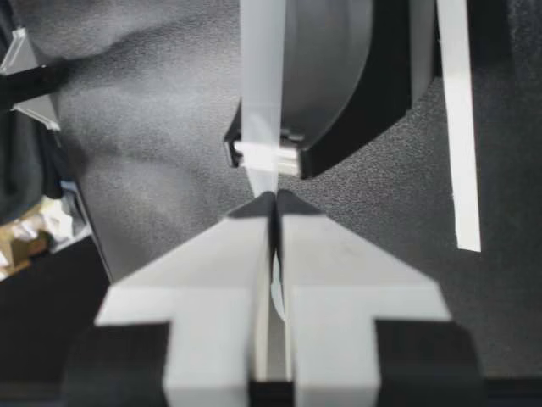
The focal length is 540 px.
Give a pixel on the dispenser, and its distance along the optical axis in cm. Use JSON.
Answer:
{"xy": [356, 85], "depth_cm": 15.1}

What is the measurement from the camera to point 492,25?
163 mm

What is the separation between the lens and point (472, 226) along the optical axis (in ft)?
0.644

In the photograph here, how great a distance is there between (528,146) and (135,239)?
28.4 centimetres

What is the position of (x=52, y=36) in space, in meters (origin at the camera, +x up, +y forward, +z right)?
(0.114, 0.350, -0.140)

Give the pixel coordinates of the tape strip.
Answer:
(263, 102)

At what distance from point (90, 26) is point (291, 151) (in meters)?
0.217

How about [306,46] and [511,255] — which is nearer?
[306,46]

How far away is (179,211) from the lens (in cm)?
33.2

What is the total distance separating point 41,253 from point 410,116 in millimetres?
1721

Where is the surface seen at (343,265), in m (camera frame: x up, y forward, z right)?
(-0.007, 0.074, 0.010)

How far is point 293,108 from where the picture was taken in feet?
0.522

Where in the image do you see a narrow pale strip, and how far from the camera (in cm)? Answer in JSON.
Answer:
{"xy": [457, 127], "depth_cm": 18.5}

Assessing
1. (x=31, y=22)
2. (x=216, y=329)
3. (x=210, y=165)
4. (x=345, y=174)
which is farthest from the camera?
(x=31, y=22)

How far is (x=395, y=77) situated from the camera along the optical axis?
0.162 meters

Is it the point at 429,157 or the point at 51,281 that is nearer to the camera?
the point at 429,157

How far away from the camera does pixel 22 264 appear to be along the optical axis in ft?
5.528

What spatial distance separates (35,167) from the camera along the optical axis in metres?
0.663

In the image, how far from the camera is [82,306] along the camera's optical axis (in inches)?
57.07

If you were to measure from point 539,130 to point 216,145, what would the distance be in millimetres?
159
